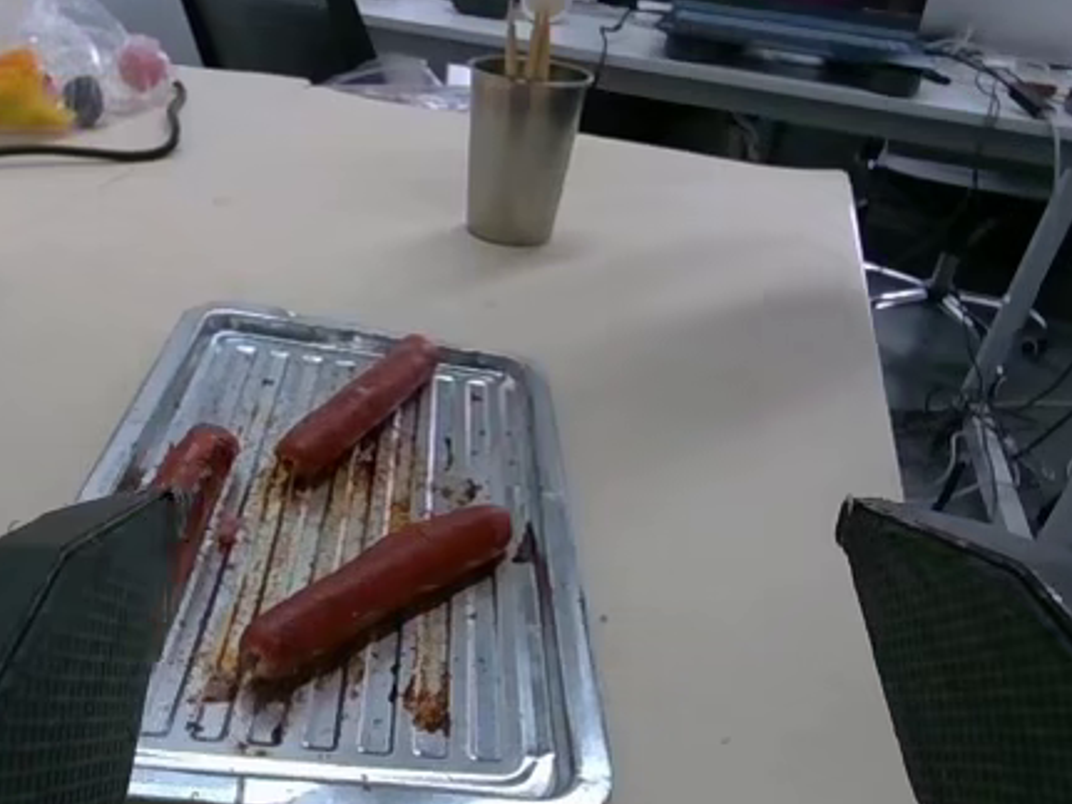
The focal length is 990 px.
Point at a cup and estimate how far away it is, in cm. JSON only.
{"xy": [526, 120], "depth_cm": 50.6}
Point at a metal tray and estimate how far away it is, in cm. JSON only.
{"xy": [463, 718], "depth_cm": 23.1}
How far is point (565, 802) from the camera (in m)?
0.209
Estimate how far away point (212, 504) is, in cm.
28.9
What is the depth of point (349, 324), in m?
0.397
